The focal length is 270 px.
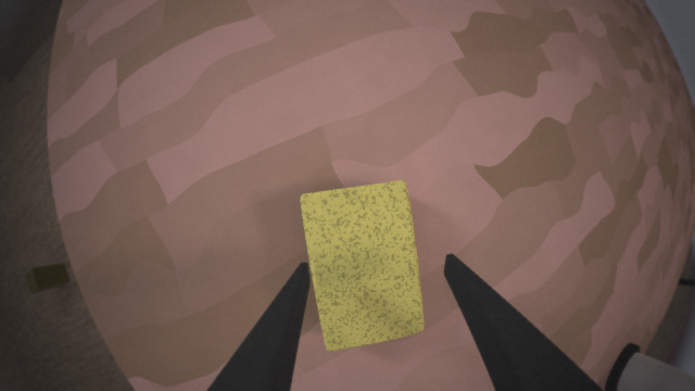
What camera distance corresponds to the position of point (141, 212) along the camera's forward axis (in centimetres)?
15.3

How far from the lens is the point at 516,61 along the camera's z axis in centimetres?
19.6

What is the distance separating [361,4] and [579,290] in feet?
1.126

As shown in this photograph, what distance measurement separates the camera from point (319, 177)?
0.169 meters

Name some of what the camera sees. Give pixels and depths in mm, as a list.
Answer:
- sponge (363, 264): 140 mm

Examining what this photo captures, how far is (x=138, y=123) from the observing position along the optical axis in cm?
15.7

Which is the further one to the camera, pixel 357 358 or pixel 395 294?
pixel 357 358

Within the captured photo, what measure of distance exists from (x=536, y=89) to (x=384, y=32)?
0.155 m

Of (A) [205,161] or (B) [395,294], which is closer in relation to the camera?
(B) [395,294]

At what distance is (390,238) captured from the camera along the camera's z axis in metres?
0.142

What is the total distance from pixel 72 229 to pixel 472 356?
35.8 cm

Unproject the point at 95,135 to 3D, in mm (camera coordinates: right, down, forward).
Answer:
(-216, -52, 151)

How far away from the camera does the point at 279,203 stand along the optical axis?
165 mm

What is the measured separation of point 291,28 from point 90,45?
0.230m

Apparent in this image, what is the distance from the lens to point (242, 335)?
15.5cm

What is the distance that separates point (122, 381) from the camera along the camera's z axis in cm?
74.4

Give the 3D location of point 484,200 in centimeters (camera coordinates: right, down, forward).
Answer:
(10.2, 0.4, 18.1)
